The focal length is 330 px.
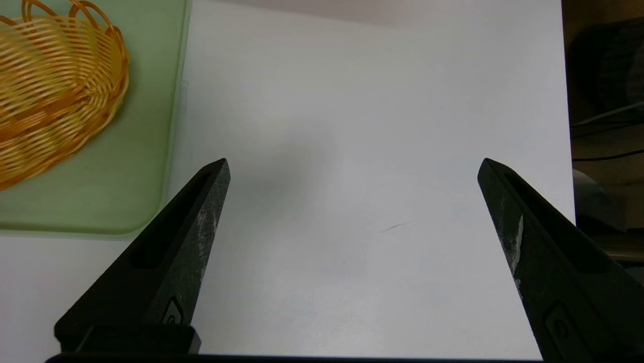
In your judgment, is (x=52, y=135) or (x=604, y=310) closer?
(x=604, y=310)

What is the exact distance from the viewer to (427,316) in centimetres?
29.8

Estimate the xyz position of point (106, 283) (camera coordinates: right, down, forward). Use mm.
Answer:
(-45, 20, 67)

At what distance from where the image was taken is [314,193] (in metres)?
0.297

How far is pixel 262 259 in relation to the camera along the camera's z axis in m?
0.281

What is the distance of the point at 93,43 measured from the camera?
0.252m

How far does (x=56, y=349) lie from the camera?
0.246m

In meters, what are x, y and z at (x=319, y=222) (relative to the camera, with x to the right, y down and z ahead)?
(-0.004, 0.034, 0.294)

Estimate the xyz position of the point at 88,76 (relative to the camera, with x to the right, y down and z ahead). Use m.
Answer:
(-0.190, -0.086, 0.261)

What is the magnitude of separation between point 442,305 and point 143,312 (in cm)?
29.4

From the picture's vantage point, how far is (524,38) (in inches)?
14.37

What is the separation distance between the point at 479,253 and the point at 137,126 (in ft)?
1.097

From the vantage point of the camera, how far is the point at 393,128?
32.0 cm

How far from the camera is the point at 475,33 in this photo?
0.354 m

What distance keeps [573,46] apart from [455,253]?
1403mm

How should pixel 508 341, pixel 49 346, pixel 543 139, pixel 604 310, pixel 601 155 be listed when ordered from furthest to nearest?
pixel 601 155
pixel 543 139
pixel 508 341
pixel 49 346
pixel 604 310

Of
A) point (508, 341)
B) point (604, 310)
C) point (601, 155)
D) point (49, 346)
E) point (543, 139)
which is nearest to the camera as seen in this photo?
point (604, 310)

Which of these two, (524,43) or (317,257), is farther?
(524,43)

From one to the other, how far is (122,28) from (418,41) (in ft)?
0.932

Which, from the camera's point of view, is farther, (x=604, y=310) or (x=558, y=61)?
(x=558, y=61)

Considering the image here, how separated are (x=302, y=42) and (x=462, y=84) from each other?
0.172 m

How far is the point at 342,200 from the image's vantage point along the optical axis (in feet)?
0.986

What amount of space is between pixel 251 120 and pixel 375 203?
137 mm
